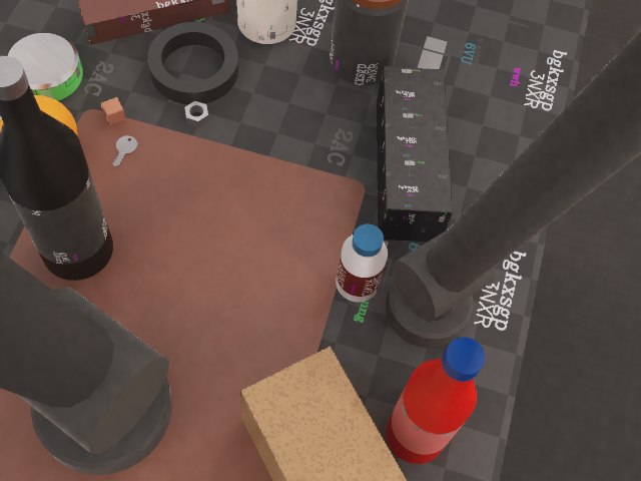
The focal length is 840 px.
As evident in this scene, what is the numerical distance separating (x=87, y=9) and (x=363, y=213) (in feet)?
1.374

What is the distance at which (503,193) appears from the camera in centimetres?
61.1

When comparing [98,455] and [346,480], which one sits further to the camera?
[98,455]

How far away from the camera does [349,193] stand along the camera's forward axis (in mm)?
968

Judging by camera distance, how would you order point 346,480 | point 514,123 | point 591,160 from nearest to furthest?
point 591,160 < point 346,480 < point 514,123

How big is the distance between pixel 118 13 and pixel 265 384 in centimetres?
52.0

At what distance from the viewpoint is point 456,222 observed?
71.7 centimetres

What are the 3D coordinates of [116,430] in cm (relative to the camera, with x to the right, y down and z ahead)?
(-17.4, 16.2, 72.2)

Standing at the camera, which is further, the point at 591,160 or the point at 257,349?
the point at 257,349

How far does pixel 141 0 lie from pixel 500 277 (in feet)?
1.787

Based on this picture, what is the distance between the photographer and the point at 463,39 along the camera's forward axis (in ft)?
3.566

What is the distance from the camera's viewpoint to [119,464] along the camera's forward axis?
784 mm

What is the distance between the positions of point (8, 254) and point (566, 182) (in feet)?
2.019

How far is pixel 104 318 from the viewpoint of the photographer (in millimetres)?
722

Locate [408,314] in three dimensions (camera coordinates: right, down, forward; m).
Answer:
(0.090, 0.076, 0.867)

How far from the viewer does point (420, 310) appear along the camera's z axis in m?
0.822

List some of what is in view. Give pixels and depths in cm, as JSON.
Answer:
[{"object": "bottle", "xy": [50, 181], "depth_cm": 73.2}, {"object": "block", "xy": [113, 111], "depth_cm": 97.5}]

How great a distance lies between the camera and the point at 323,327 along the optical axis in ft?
2.923
